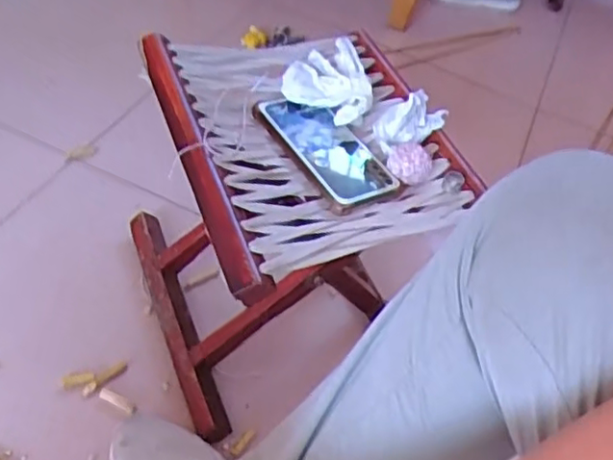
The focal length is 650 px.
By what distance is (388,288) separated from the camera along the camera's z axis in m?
0.926

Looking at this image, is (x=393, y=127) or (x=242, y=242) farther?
(x=393, y=127)

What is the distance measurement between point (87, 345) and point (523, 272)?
1.788 feet

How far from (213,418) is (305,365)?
0.286 m

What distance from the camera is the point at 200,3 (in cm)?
133.8

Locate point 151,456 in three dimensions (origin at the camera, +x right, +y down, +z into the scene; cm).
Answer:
(-15.0, 21.9, 63.3)

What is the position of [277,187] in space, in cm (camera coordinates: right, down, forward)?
(-2.5, -3.8, 57.7)

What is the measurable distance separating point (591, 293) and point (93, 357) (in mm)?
571

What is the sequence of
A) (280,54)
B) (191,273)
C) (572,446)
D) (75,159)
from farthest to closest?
(75,159), (191,273), (280,54), (572,446)

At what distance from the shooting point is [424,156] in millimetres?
602

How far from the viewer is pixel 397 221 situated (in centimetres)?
57.4

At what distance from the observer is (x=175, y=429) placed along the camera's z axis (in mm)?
675

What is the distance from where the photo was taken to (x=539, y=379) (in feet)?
1.204

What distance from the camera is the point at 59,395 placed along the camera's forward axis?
70.8 cm

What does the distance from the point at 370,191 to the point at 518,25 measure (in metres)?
1.146

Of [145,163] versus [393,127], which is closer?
[393,127]

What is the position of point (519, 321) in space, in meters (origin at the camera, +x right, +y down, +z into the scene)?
(0.122, 0.053, 0.374)

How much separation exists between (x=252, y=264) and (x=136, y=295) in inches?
13.65

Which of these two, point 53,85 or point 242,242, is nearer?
point 242,242

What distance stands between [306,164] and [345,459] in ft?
0.876

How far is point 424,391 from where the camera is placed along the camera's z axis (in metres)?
0.430

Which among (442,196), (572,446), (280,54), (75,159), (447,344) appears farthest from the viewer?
(75,159)

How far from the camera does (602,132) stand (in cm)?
130.1
